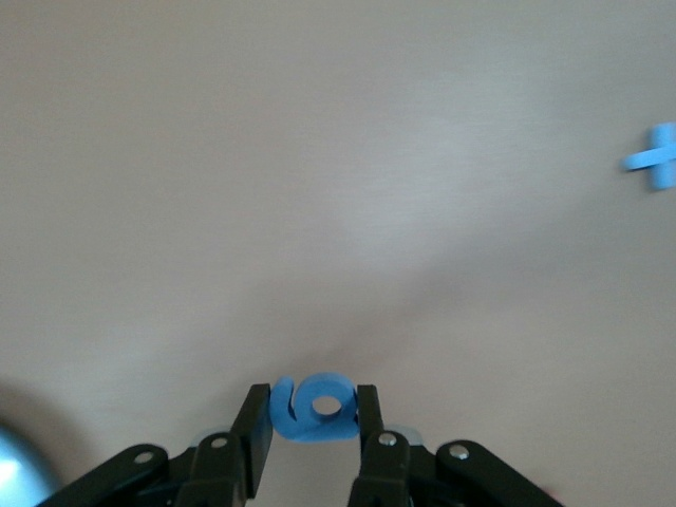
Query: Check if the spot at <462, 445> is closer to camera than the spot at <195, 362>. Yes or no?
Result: yes
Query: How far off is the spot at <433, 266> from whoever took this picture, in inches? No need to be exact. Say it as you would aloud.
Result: ten inches
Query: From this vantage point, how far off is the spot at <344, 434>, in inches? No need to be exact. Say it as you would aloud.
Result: six inches
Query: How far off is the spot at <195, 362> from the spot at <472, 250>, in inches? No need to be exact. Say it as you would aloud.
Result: seven inches
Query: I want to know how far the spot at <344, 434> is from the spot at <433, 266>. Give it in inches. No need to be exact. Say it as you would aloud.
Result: five inches
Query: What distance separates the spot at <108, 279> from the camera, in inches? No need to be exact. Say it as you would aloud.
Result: ten inches
